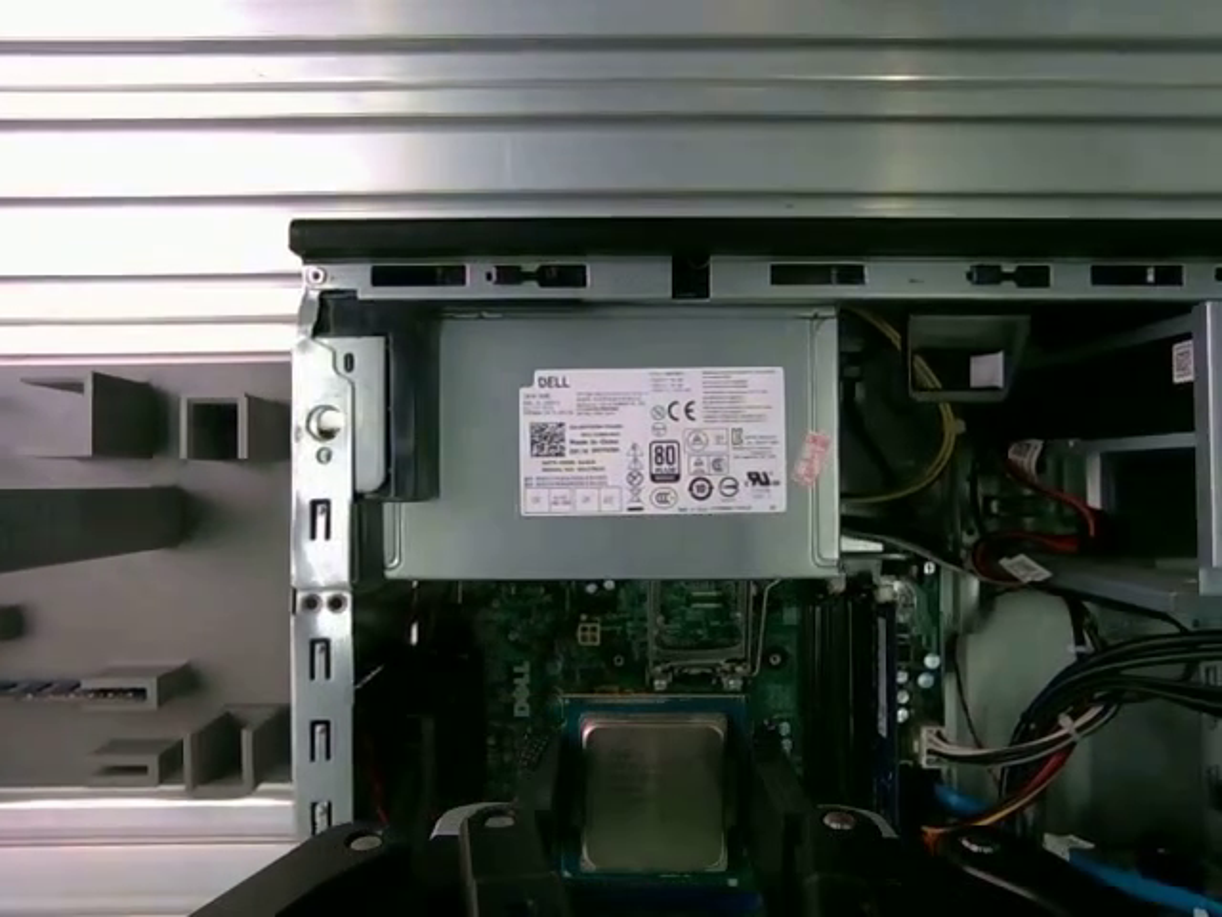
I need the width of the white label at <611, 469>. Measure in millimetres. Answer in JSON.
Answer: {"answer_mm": 42}
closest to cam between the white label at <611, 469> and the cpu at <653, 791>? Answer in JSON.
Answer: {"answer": "cpu"}
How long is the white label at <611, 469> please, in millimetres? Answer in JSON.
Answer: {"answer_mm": 78}
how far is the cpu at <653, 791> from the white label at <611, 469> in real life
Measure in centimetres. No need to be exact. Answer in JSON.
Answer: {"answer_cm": 10}
